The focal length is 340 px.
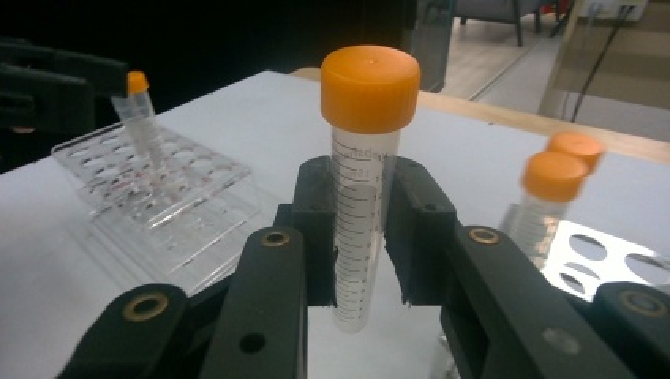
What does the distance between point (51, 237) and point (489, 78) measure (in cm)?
266.5

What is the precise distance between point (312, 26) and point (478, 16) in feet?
8.007

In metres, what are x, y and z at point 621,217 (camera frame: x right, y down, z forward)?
(0.242, 0.023, 0.287)

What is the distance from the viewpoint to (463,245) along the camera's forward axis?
0.227ft

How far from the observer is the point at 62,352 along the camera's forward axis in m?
0.215

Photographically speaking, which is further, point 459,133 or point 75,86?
point 459,133

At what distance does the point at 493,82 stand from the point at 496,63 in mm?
439

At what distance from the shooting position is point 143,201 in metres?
0.222

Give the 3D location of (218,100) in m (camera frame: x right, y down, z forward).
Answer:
(-0.178, -0.137, 0.527)

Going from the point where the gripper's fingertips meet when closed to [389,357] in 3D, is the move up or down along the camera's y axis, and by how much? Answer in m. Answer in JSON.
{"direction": "down", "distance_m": 0.094}

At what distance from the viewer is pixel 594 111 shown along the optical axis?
70.31 inches

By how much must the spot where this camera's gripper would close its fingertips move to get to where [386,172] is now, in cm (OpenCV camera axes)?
(0.3, -1.0, -3.2)

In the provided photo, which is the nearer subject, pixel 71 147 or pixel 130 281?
pixel 130 281

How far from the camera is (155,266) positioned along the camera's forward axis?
0.883 ft

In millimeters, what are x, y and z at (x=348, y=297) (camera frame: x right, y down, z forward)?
(4, 35, 110)

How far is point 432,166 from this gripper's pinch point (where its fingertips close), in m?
0.265

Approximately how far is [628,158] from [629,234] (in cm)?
12.8

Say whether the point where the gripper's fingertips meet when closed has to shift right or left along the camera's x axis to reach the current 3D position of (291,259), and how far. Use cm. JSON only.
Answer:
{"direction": "left", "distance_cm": 1.7}

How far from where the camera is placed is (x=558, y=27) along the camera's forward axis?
337.3 cm

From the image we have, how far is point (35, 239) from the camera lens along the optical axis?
29.9 centimetres

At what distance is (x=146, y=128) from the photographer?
279mm

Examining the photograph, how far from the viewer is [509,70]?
2.562 meters

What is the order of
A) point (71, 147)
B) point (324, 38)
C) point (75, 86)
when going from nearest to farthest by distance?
point (75, 86) → point (71, 147) → point (324, 38)

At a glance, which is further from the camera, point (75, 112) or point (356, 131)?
point (75, 112)

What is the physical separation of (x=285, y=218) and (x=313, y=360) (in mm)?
150

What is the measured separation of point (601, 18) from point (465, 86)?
46.21 inches

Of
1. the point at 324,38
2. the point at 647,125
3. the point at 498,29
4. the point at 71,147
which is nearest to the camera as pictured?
the point at 71,147
